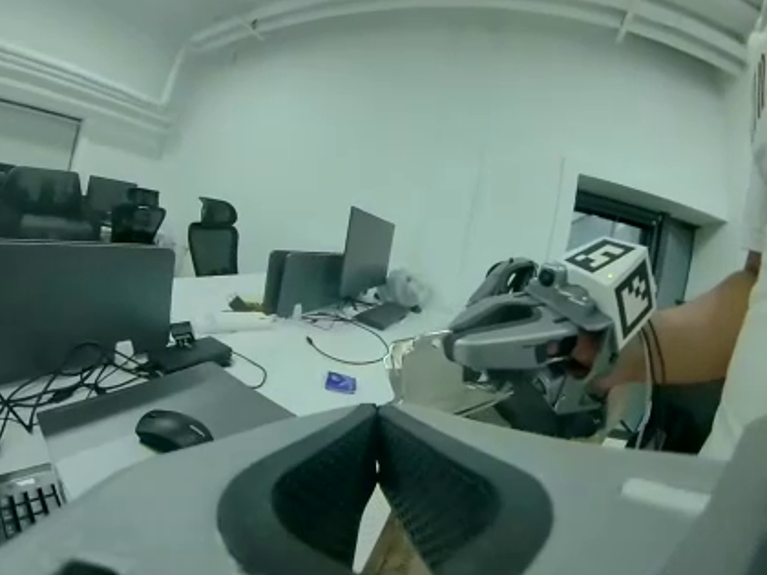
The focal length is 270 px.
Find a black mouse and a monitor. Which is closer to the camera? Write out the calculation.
Black mouse: pixel (165, 431), depth ≈ 29.2 cm
Monitor: pixel (367, 236), depth ≈ 124.9 cm
Comparison: 29.2 < 124.9
Closer: black mouse
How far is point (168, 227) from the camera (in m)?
2.779
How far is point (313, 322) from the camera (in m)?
1.041
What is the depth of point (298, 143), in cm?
212.7
